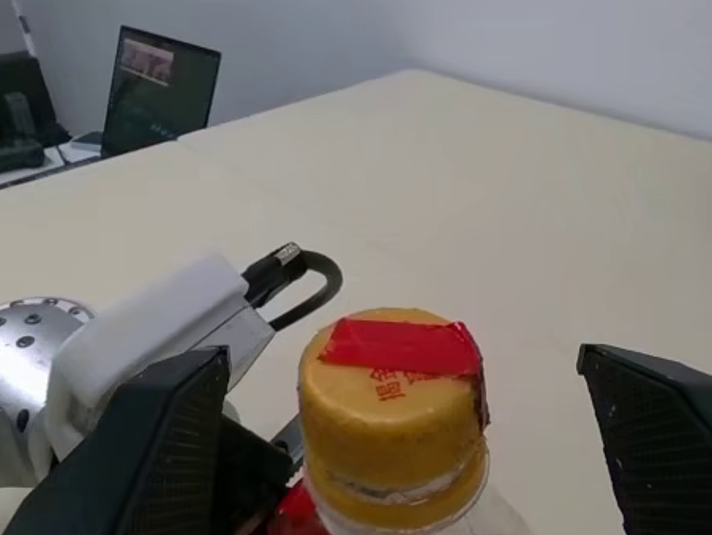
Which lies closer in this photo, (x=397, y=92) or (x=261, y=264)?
(x=261, y=264)

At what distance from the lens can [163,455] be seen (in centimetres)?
6.8

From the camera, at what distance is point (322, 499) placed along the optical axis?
96mm

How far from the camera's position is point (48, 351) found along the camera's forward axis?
207 mm

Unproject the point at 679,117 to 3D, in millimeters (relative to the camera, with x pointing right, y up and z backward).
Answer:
(324, 150, -634)

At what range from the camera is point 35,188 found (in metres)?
0.62

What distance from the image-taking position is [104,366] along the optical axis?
0.12m

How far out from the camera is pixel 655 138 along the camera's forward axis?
2.067ft

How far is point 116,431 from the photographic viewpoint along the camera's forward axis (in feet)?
0.23

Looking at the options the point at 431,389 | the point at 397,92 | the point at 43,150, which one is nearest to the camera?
the point at 431,389

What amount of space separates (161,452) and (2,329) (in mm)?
180

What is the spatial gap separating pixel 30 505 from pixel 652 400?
74 mm

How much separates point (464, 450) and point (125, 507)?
1.91 inches

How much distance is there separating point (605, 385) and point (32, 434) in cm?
17.1

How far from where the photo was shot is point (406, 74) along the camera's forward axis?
0.86 m

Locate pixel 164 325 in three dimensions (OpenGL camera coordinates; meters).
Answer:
(-0.040, -0.012, -0.129)

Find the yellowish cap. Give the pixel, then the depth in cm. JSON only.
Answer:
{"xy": [393, 395], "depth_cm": 8.7}

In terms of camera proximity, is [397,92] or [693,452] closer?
[693,452]
